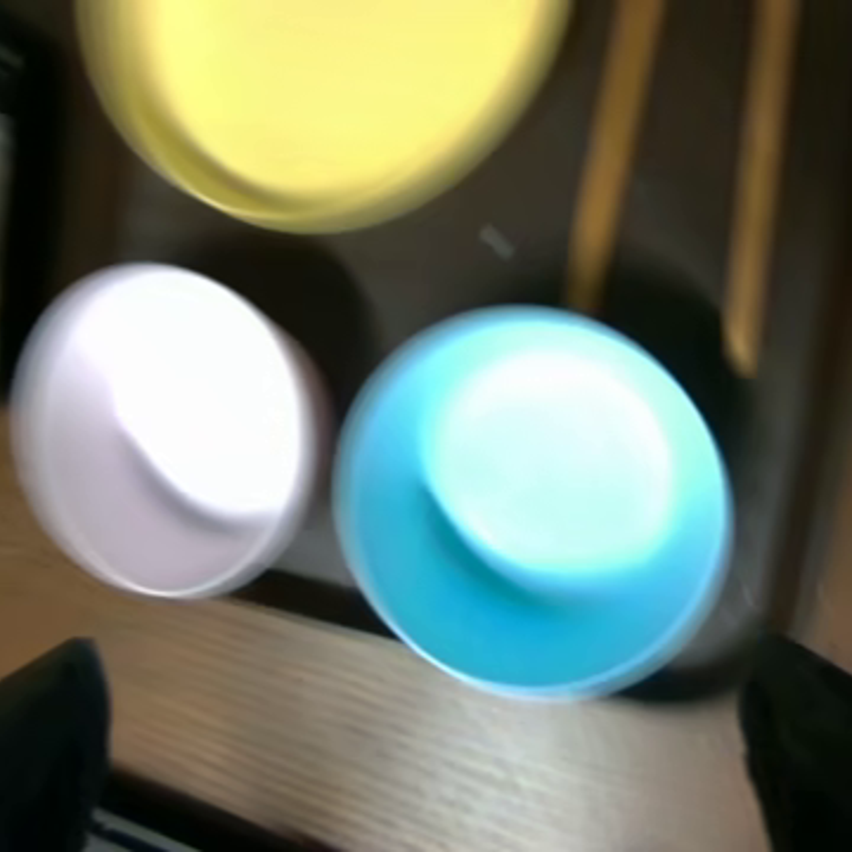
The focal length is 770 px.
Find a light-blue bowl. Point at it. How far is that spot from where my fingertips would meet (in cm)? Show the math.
Where the fingertips would meet: pixel (407, 704), depth ≈ 9.5 cm
Light-blue bowl: pixel (536, 635), depth ≈ 26.4 cm
Ahead = object depth - fingertip depth = 26.4 - 9.5 = 16.9 cm
Right of the fingertips ≈ 4.4 cm
Down from the fingertips ≈ 3.8 cm
Distance = √(ahead² + right² + down²) = √(16.9² + 4.4² + 3.8²) = 17.9 cm
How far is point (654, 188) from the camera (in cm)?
26.2
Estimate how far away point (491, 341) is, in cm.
24.4
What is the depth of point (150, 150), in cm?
29.8
